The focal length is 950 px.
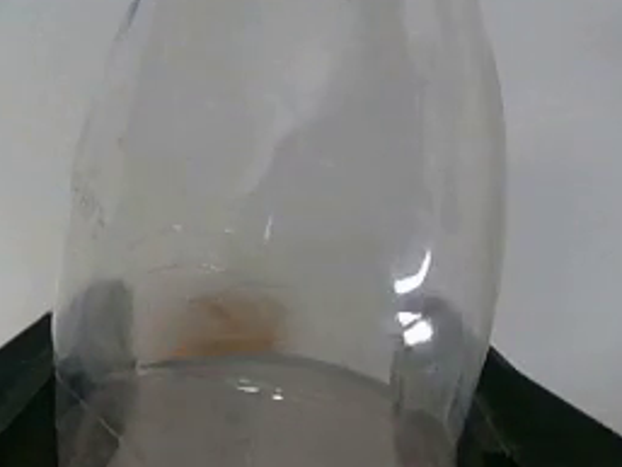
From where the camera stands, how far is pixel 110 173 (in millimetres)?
103

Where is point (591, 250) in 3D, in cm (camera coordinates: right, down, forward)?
(13.7, 0.8, 46.6)

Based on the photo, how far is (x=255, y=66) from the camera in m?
0.10

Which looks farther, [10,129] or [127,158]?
[10,129]

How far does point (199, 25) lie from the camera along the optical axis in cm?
9.7

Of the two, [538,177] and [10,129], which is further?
[538,177]

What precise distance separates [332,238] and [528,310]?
14.59 inches

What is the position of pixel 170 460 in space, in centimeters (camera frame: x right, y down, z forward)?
(-1.5, 2.3, 9.9)

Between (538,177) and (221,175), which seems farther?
(538,177)

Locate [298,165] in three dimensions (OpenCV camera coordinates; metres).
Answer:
(-0.001, -0.007, 0.095)

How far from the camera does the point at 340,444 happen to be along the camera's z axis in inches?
3.87

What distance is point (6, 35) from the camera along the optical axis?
0.39m

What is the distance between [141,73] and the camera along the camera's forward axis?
0.332 ft

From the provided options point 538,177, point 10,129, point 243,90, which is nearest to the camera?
point 243,90

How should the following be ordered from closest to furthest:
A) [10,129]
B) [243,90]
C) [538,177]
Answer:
[243,90] → [10,129] → [538,177]

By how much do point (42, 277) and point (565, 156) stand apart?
0.26m

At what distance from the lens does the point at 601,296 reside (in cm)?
46.5

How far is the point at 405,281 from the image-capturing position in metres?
0.10

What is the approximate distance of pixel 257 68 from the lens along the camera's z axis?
0.311ft

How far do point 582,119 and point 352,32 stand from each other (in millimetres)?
403

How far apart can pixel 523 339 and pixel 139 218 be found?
37.2cm
